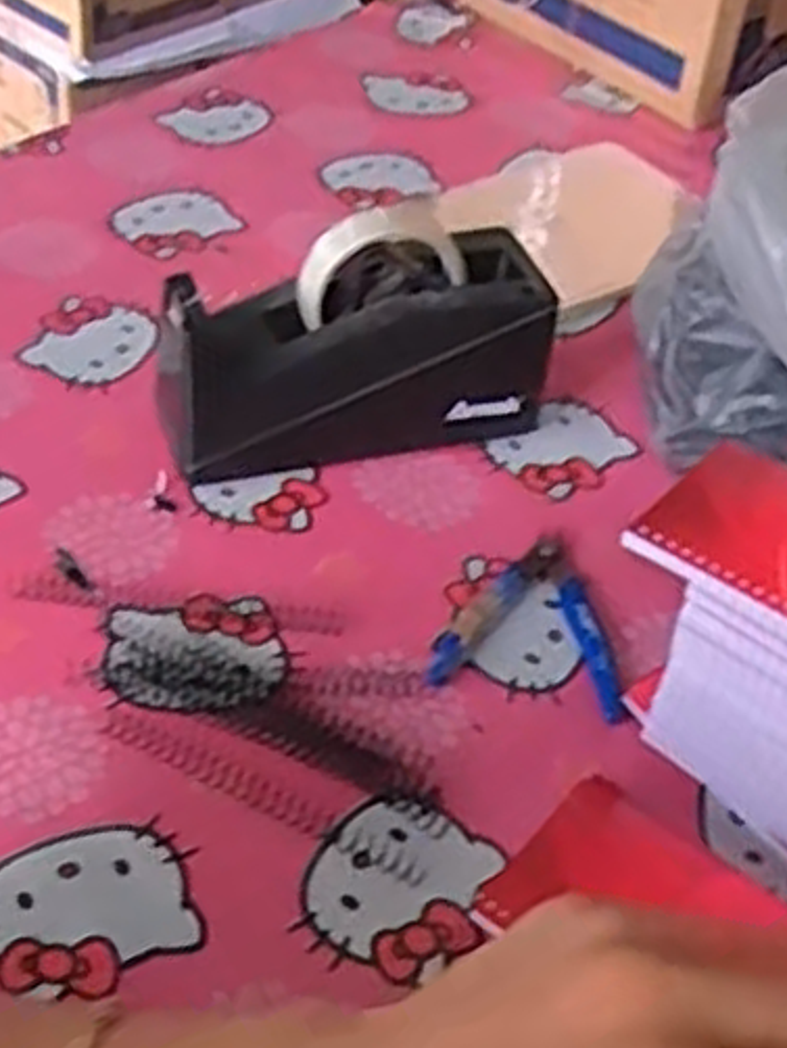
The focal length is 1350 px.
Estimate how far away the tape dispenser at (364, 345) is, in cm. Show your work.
Opposite edges: (157, 372), (557, 305)
Physical span parallel to the image plane ≈ 21.0 cm
Span in pixels = √((557 − 157)² + (372 − 305)²) = 406 px
Distance = focal length × physical span ÷ span in pixels = 1350 × 21.0 ÷ 406 = 69.8 cm
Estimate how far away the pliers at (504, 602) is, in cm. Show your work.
Opposite edges: (425, 672), (619, 672)
Physical span parallel to the image plane ≈ 9.2 cm
Span in pixels = 619 − 425 = 194 px
Distance = focal length × physical span ÷ span in pixels = 1350 × 9.2 ÷ 194 = 64.0 cm
